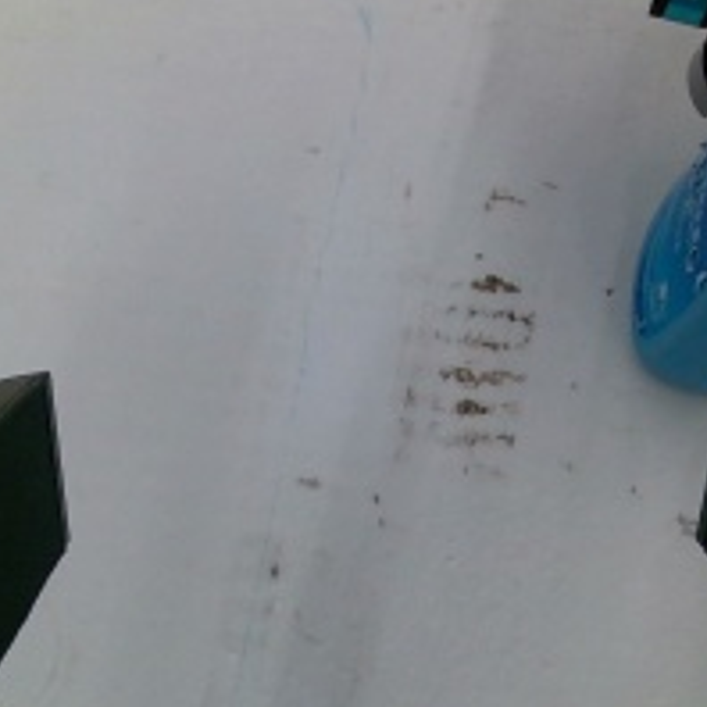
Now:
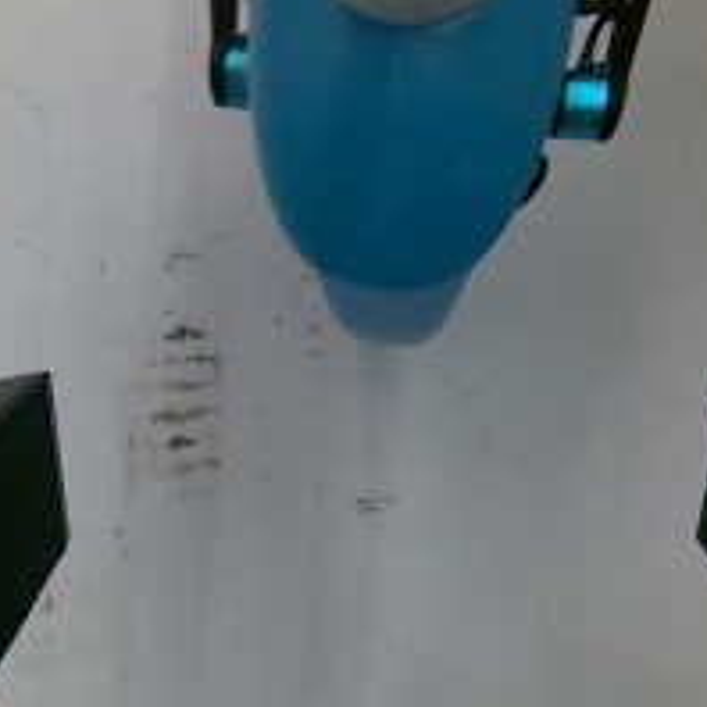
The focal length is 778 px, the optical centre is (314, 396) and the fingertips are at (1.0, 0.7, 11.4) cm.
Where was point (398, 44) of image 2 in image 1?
out of view
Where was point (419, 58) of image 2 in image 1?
out of view
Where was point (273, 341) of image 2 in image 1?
[600, 313]
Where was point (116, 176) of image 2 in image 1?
[439, 100]
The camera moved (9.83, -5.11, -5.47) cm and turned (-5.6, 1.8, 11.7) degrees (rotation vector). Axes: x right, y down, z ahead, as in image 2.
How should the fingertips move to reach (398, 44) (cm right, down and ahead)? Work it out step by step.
In image 1: out of view, so can't triangulate
Depth by eye: about 13.8 cm
Right of the camera = (x - centre x) * depth / focal length = (398 - 314) * 13.8 / 778 = 1.5 cm
Down from the camera = (y - centre y) * depth / focal length = (44 - 396) * 13.8 / 778 = -6.2 cm
Offset = (right, down, depth) - fingertips = (1.5, -6.2, 13.8) - (1.0, 0.7, 11.4) = (0.5, -6.9, 2.4) cm
Is that point where the fingertips would close? no
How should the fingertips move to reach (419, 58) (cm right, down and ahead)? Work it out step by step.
In image 1: out of view, so can't triangulate
Depth by eye: about 14.0 cm
Right of the camera = (x - centre x) * depth / focal length = (419 - 314) * 14.0 / 778 = 1.9 cm
Down from the camera = (y - centre y) * depth / focal length = (58 - 396) * 14.0 / 778 = -6.1 cm
Offset = (right, down, depth) - fingertips = (1.9, -6.1, 14.0) - (1.0, 0.7, 11.4) = (0.9, -6.8, 2.6) cm
Is that point where the fingertips would close? no
